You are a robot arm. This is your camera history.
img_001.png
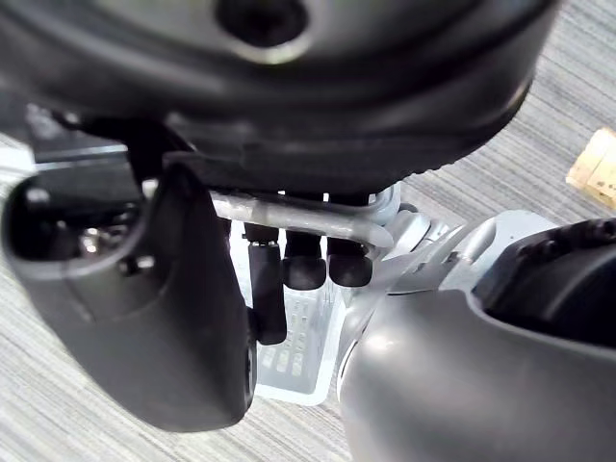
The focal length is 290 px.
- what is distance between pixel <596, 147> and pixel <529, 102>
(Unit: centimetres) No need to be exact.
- roughly 15 cm
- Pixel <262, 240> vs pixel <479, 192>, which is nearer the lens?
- Pixel <262, 240>, it seems.
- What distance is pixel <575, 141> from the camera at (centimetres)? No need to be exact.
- Roughly 58 cm from the viewpoint.
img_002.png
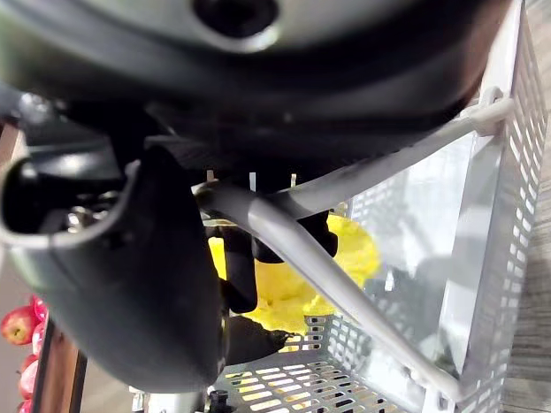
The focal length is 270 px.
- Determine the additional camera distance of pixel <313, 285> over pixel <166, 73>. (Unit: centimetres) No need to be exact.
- Estimated 4 cm.
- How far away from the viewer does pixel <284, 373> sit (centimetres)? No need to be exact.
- The camera is 30 cm from pixel <284, 373>.
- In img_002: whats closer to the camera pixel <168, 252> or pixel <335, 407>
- Pixel <168, 252> is in front.
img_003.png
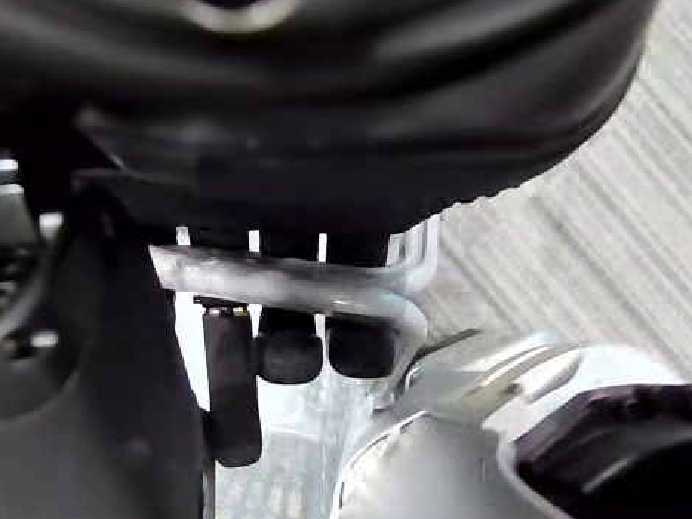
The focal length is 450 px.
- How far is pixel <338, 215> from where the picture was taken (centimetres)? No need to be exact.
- About 7 cm from the camera.
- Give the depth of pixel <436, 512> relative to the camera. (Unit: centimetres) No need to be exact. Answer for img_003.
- It's about 9 cm away.
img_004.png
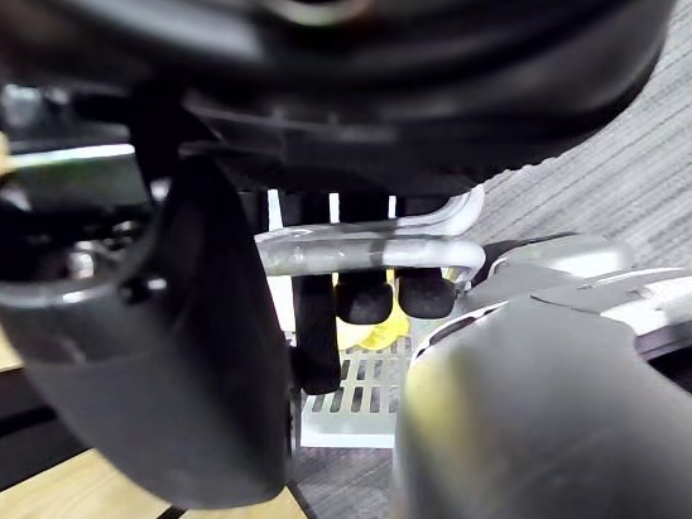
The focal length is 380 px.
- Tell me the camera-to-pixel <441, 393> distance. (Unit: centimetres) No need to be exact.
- Its depth is about 8 cm.
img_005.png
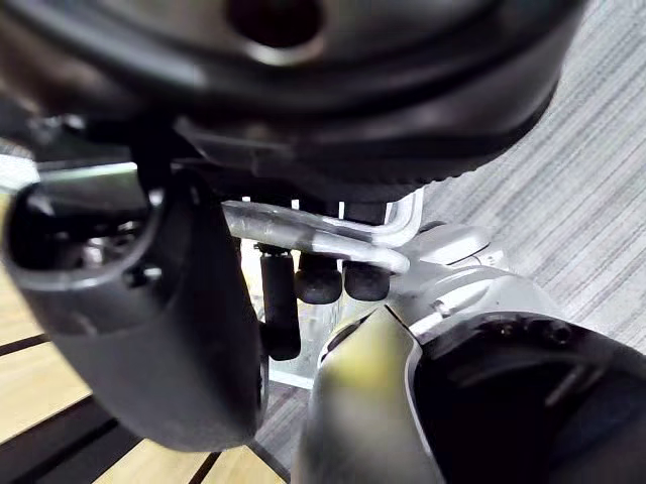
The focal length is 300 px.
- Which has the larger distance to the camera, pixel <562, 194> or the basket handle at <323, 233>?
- pixel <562, 194>
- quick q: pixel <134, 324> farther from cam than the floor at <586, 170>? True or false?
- false
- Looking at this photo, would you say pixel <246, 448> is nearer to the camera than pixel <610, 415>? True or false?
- false
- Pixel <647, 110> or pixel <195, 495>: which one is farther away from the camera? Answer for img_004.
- Pixel <647, 110> is further.
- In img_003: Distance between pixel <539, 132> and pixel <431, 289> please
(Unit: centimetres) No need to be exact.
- Best guess: 63 cm.
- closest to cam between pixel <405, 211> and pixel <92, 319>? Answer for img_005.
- Pixel <92, 319> is closer.
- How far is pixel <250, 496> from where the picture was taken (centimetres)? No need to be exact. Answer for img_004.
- It's 8 cm away.
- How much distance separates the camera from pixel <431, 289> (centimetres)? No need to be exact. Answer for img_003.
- About 68 cm from the camera.
